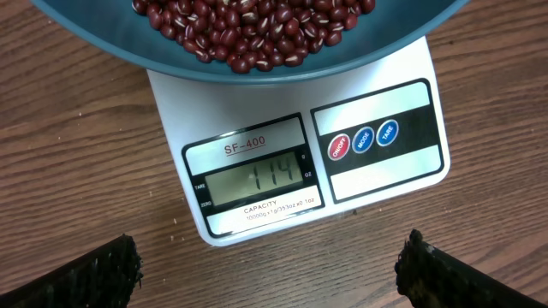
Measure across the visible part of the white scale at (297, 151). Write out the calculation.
Actual size ≈ 15.2 cm
Opposite edges: (175, 161), (439, 95)
Size in pixels = √((439 - 175)² + (161 - 95)²) = 272 px
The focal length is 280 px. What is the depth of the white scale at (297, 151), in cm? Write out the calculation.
Depth = focal length × actual size / size in pixels = 280 × 15.2 / 272 = 15.6 cm
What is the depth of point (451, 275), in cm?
7.3
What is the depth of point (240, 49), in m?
0.12
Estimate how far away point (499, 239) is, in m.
0.18
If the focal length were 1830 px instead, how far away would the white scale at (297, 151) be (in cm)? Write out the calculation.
Depth = focal length × actual size / size in pixels = 1830 × 15.2 / 272 = 102.3 cm
